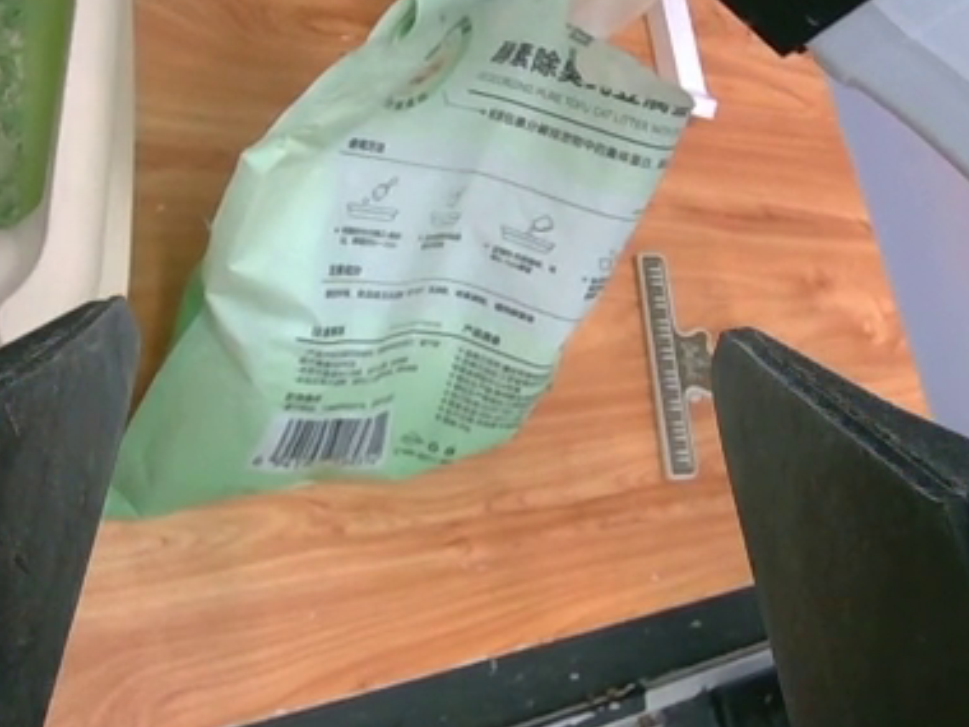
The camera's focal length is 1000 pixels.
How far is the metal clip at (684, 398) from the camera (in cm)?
67.8
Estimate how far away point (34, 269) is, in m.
0.339
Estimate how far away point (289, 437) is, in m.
0.409
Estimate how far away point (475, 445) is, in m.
0.468
